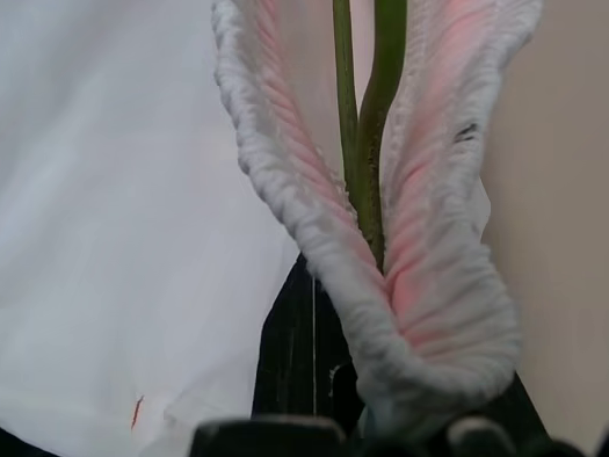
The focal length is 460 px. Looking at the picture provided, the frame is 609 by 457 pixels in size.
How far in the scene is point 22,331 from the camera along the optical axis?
19.4cm

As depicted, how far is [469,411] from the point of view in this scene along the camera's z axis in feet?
0.21

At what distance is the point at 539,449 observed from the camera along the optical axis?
5.1 centimetres

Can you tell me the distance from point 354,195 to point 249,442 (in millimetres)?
47

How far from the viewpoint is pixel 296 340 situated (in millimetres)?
66

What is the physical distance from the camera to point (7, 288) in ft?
0.64

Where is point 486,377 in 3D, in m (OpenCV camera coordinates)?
(0.026, 0.021, 0.065)

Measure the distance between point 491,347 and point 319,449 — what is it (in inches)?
1.37

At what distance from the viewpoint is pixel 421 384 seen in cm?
6.5

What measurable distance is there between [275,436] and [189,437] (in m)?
0.15

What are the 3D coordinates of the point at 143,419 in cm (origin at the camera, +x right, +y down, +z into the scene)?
(-6.4, 7.6, 18.7)

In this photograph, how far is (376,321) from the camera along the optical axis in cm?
6.5

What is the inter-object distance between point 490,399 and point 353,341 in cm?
2.1

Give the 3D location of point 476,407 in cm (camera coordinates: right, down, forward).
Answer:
(2.4, 2.5, 6.3)

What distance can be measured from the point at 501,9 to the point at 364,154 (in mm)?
34

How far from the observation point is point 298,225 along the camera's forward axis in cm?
6.7

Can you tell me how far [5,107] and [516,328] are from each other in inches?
9.71

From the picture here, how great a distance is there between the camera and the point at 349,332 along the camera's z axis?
0.216 ft
